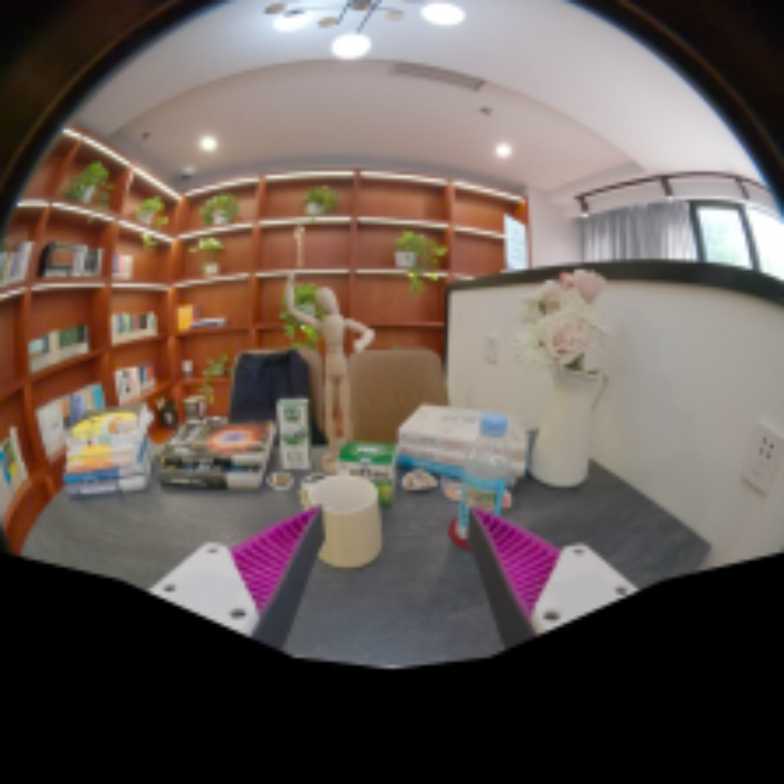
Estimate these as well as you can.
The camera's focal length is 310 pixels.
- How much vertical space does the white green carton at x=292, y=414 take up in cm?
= 12.8
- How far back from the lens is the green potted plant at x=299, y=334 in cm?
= 229.4
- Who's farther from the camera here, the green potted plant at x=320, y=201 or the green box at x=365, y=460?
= green potted plant
